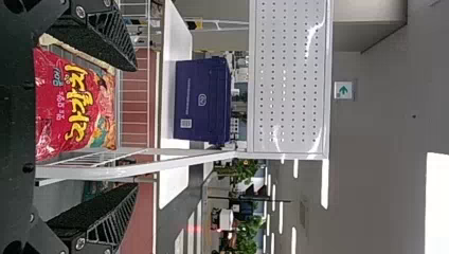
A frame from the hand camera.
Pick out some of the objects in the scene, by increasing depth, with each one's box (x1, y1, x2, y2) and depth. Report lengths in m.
red snack bag: [34, 49, 115, 161], 0.365 m
white perforated metal panel: [249, 0, 330, 155], 0.541 m
dark blue storage box: [174, 57, 231, 145], 1.405 m
green exit sign: [334, 81, 354, 101], 3.029 m
green potted plant: [215, 160, 258, 184], 8.883 m

